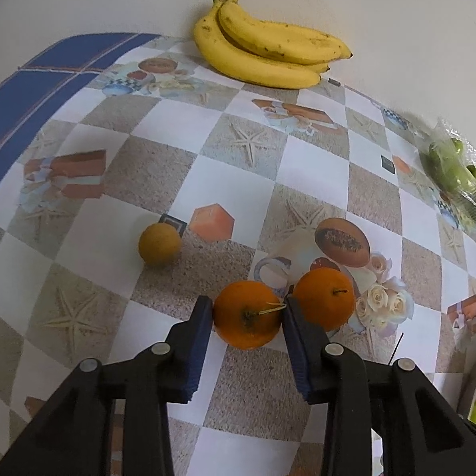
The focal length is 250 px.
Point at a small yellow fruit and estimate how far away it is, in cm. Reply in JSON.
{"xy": [160, 242], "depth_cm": 13.6}
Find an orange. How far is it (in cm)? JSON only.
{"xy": [325, 292], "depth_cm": 13.1}
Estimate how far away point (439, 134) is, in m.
0.246
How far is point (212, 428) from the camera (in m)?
0.115
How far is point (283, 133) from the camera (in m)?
0.220
